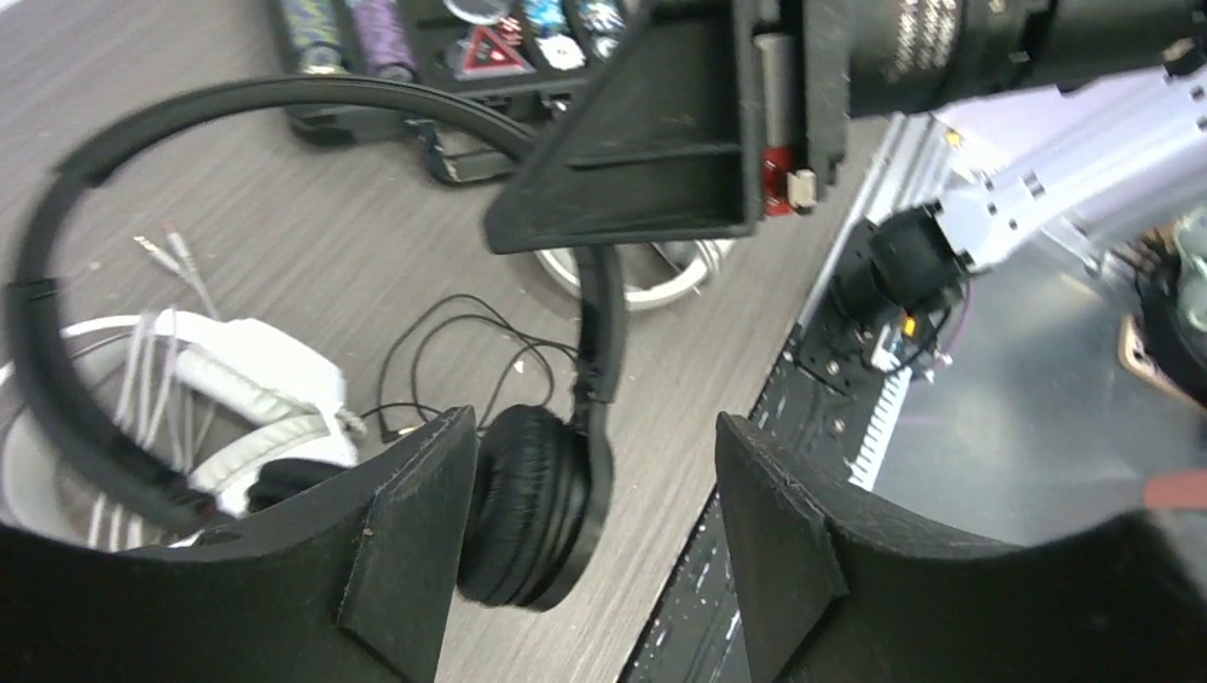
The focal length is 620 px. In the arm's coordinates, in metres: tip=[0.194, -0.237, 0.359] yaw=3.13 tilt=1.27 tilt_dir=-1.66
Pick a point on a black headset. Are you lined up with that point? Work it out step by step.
Black headset: pixel (543, 487)
Spot straight below the gripper: (562, 453)
Error right in the image ~ -0.006 m
Error up in the image ~ -0.011 m
Image right, in the arm's axes = (cos(yaw), sin(yaw)) = (cos(3.13), sin(3.13)) = (-1.000, 0.012)
Image up, in the arm's axes = (-sin(yaw), cos(yaw)) = (-0.012, -1.000)
Move = error right * image right + error up * image up = -0.006 * (-1.000, 0.012) + (-0.011) * (-0.012, -1.000) = (0.006, 0.011) m
New position = tip + move = (0.194, -0.237) + (0.006, 0.011) = (0.200, -0.226) m
Distance to move = sqrt(0.006**2 + 0.011**2) = 0.013 m
Lined up (within 0.02 m)? 0.013 < 0.02, so yes
